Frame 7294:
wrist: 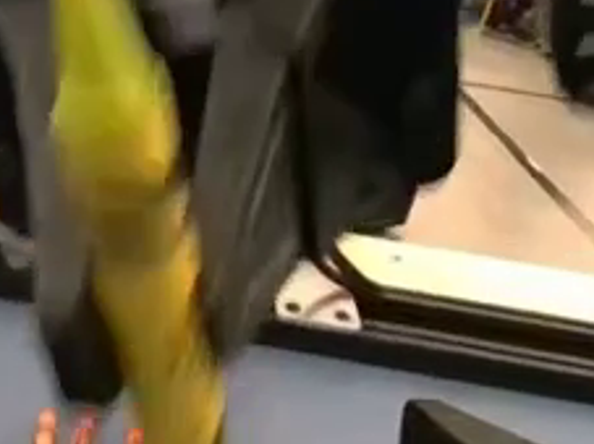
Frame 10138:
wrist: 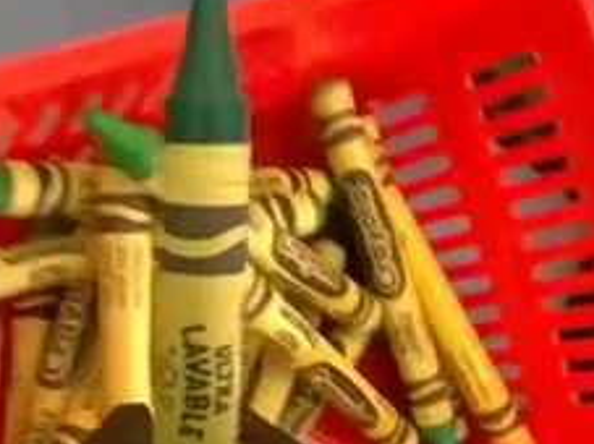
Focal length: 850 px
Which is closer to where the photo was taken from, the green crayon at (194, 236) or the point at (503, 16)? the green crayon at (194, 236)
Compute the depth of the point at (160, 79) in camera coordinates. roughly 5.4 inches
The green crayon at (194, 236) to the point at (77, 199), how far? roughly 2.6 inches
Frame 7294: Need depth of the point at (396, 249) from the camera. roughly 26.2 inches
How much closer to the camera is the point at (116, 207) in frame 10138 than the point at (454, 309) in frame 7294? 17.2 inches
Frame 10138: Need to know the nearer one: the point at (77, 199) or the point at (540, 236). the point at (77, 199)
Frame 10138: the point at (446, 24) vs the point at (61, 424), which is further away the point at (446, 24)
